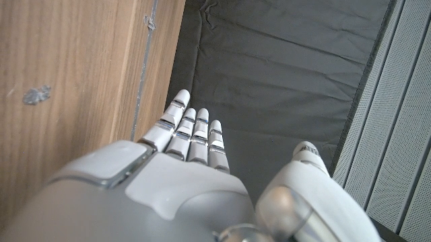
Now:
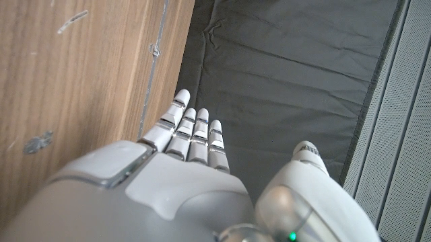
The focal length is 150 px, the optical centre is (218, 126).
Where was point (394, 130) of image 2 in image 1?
[387, 115]
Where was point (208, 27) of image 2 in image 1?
[204, 5]
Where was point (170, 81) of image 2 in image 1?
[166, 61]
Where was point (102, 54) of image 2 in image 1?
[96, 14]
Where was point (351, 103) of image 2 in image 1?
[346, 86]
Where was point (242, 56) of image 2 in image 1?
[240, 36]
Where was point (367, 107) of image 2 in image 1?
[361, 90]
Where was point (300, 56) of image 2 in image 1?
[297, 37]
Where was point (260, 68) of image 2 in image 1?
[258, 50]
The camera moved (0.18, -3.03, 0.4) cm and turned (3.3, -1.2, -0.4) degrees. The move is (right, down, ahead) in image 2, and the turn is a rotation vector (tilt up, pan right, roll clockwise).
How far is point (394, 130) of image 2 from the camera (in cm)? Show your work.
In image 1: (387, 115)
Lens distortion: small
Without the rotation = (387, 115) rotated by (-3.3, 1.2, 0.4) degrees = (394, 125)
Parallax in y = 125 - 130 = -5 px, too small to triangulate
Depth by eye ~ 110.7 cm
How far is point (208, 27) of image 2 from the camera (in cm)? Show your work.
In image 1: (204, 5)
Lens distortion: small, but non-square pixels can throw off triangulation
Depth by eye ~ 58.3 cm
